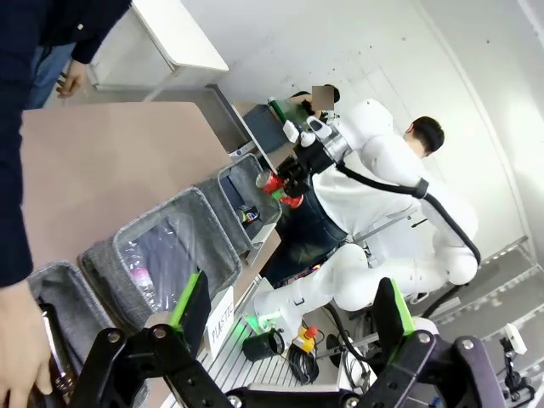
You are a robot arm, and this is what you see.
> Say whether point (x=381, y=116) is located less than 420 mm from the camera that shot this.
nope
> Which is nearer in depth, point (x=498, y=322) or point (x=125, y=112)?
point (x=125, y=112)
> Which of point (x=521, y=81) and point (x=293, y=44) is the camera farther from?
point (x=293, y=44)
> From where the camera stands, is point (x=145, y=277) or point (x=301, y=336) closer?
point (x=145, y=277)
